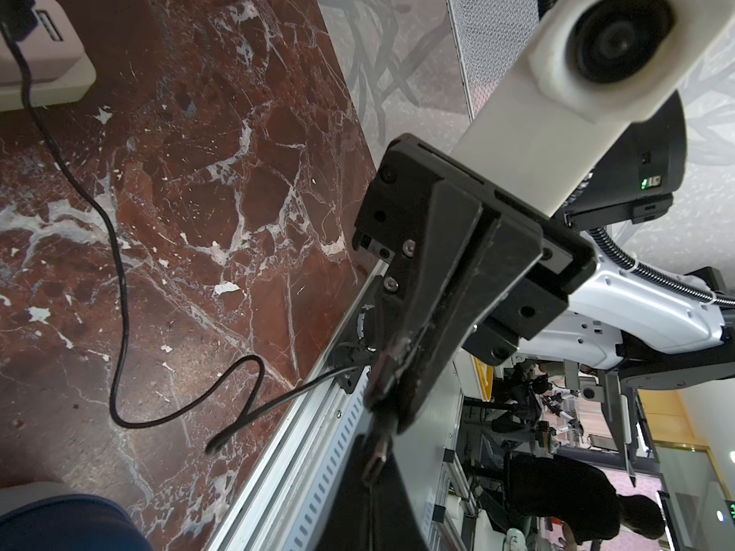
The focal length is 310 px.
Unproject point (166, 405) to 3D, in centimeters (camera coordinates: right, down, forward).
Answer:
(-16.5, 10.0, 25.3)

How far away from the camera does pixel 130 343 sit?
235 millimetres

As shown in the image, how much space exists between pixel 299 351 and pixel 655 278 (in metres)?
0.374

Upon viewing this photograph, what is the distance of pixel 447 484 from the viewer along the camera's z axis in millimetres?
772

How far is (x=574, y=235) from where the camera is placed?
5.17 inches

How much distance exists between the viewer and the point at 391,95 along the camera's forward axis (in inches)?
23.72

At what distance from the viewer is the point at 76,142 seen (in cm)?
21.9

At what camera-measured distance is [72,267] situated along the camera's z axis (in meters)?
0.211

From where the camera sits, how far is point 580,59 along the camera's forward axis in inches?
3.20

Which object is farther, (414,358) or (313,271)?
(313,271)

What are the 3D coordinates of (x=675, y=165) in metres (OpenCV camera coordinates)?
(0.153, -0.051, 0.154)

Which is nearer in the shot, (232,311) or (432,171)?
(432,171)

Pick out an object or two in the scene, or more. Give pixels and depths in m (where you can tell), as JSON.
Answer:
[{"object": "pink adapter", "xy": [40, 57], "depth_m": 0.151}, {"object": "thin charging cable", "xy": [122, 288]}]

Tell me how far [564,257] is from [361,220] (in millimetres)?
91

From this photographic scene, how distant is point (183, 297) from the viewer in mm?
272

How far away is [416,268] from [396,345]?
0.025 meters

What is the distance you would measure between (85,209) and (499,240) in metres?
0.274

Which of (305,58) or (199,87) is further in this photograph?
(305,58)
